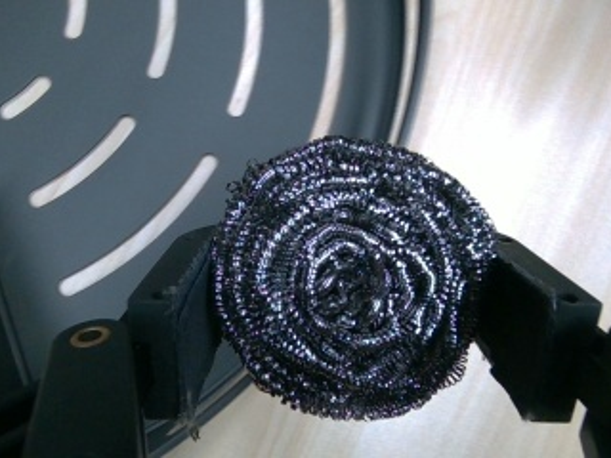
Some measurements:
What distance is pixel [317, 184] from the camera at? Tell me briefly.
Answer: The z-distance from the camera to pixel [317, 184] is 7.9 centimeters.
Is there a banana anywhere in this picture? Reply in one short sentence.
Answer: No, there is no banana in the picture.
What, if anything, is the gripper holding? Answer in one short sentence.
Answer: The gripper is holding a round metal scourer.
how far away is the round steel-wool scourer located at [350, 277] from the camera in this shot
Answer in a sentence.
Answer: Measured from the camera, the round steel-wool scourer located at [350, 277] is 7.9 centimeters away.
Depth to pixel [167, 321], please. Tell me briefly.
Answer: The distance from the camera to pixel [167, 321] is 6.7 centimeters.
So how far away from us is pixel [382, 277] in this picture? Tell me briefly.
Answer: Judging by eye, pixel [382, 277] is 7.9 centimeters from the camera.
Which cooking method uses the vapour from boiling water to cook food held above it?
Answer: Steaming
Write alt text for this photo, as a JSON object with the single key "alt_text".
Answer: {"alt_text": "A shiny metal scouring pad between two black gripper fingers, above a dark slotted item on a pale wood-look surface."}
